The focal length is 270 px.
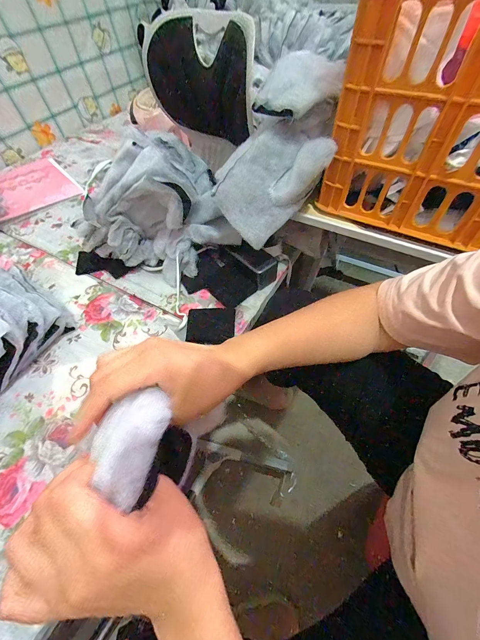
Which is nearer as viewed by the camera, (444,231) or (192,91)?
(444,231)

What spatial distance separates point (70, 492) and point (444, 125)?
0.46 m

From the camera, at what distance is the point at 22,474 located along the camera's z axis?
35.0 cm

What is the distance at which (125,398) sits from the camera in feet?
0.64

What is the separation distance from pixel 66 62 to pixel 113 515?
4.344ft

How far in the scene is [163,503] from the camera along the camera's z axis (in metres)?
0.17

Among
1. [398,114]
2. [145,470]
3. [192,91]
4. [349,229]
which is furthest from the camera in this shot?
[192,91]

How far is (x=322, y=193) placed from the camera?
1.368 feet

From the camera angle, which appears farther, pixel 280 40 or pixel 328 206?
pixel 280 40

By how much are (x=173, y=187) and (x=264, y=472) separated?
0.67 m

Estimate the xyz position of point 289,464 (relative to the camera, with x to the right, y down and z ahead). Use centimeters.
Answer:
(12.7, 37.0, 68.9)

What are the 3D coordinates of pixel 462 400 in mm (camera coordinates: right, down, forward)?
(208, 76, 251)

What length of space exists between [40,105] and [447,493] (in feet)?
4.46

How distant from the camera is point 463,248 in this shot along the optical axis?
0.36 metres

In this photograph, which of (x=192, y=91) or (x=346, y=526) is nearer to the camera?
(x=192, y=91)

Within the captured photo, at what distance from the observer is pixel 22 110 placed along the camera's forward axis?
838 mm

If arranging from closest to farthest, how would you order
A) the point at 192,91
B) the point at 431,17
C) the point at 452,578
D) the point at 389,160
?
the point at 452,578 → the point at 431,17 → the point at 389,160 → the point at 192,91

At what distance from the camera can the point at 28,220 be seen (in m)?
0.68

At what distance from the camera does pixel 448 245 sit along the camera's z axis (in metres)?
0.37

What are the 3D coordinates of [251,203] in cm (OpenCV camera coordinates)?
(1.8, -17.9, 41.1)

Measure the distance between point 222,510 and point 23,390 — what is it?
0.50m

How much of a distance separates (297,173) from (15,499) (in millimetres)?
561

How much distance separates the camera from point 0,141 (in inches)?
32.43
